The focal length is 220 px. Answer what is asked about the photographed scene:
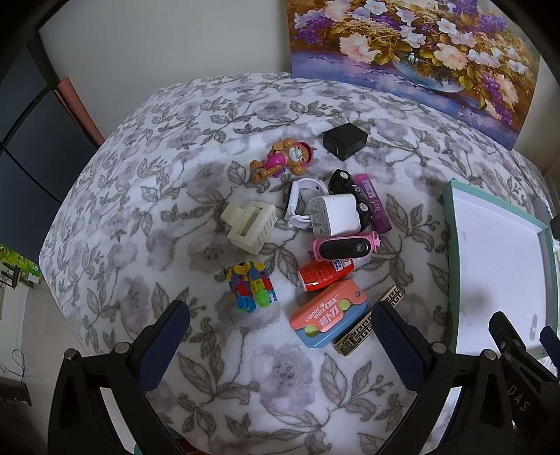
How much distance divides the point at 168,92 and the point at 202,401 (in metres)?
0.746

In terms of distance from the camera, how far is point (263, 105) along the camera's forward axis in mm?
353

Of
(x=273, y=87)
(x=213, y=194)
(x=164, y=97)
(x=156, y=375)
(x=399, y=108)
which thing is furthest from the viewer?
(x=164, y=97)

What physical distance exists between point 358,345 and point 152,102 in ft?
2.522

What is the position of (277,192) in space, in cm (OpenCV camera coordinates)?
(-0.2, -5.9, 26.0)

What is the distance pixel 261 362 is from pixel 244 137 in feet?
0.966

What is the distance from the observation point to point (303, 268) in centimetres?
19.8

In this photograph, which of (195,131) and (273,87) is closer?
(195,131)

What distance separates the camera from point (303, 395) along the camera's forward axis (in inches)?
6.39

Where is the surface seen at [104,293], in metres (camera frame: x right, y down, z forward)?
(-0.257, 0.078, 0.231)

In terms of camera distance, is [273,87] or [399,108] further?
[273,87]

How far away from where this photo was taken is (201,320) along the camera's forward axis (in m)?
0.205

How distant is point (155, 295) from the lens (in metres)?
0.222

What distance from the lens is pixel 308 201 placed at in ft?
0.800

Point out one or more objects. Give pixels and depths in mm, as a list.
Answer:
- black toy car (350, 191): 214 mm
- purple tube (374, 203): 225 mm
- gold patterned bar (371, 320): 104 mm
- orange-and-blue carrot knife case (327, 315): 175 mm
- multicoloured block toy (250, 289): 185 mm
- white plug adapter (336, 215): 193 mm

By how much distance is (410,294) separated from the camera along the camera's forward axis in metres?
0.189

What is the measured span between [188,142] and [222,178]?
13.6 centimetres

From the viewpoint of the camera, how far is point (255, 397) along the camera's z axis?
16.6 centimetres
